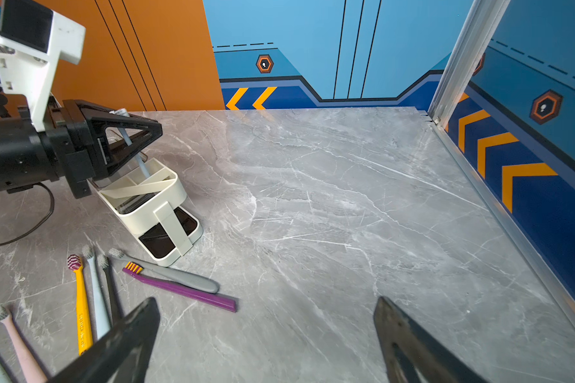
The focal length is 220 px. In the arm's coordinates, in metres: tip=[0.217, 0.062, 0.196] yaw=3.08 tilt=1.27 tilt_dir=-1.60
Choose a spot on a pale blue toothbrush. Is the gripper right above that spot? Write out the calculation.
Pale blue toothbrush: pixel (143, 167)
Spot straight below the gripper: (285, 378)
Error right in the picture ≈ -0.180 m
Error up in the picture ≈ 0.198 m
Picture right, in the arm's axes = (cos(yaw), sin(yaw)) = (cos(3.08), sin(3.08)) = (-0.998, 0.062)
Picture up, in the arm's axes = (-sin(yaw), cos(yaw)) = (-0.062, -0.998)
Move = error right × picture right + error up × picture up = -0.180 × (-0.998, 0.062) + 0.198 × (-0.062, -0.998) = (0.167, -0.209) m
Target = tip + move = (0.217, 0.062) + (0.167, -0.209) = (0.384, -0.147) m
Length of the move = √(0.167² + (-0.209)²) = 0.268 m
Lined up (within 0.02 m)? 0.268 ≥ 0.02, so no
